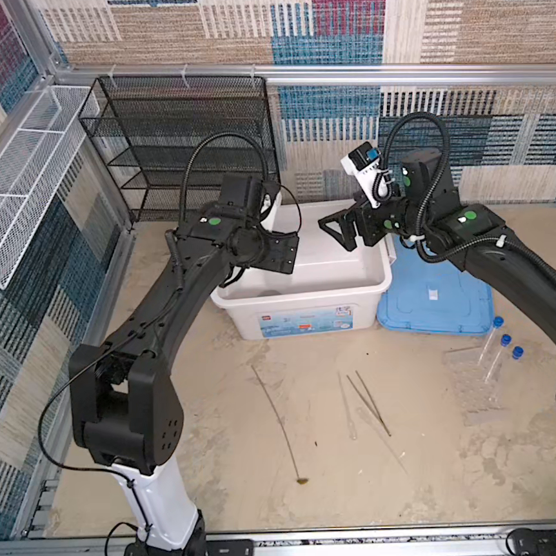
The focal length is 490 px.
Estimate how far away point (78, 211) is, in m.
1.05
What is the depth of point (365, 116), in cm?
108.4
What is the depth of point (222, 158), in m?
1.15
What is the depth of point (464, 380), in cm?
92.1
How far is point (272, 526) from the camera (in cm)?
78.1
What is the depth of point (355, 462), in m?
0.86
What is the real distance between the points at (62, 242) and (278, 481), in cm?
63.4
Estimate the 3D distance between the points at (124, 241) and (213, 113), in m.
0.42
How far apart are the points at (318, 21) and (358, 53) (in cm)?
10.2
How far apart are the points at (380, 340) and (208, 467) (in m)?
0.40
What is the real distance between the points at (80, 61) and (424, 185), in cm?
74.1
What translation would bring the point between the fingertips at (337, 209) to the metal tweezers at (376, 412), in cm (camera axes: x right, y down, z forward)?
7.0, 36.6, 6.8
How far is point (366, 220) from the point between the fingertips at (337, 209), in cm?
10.9
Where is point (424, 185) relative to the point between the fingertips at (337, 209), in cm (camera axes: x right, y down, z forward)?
11.9, -1.7, -16.8
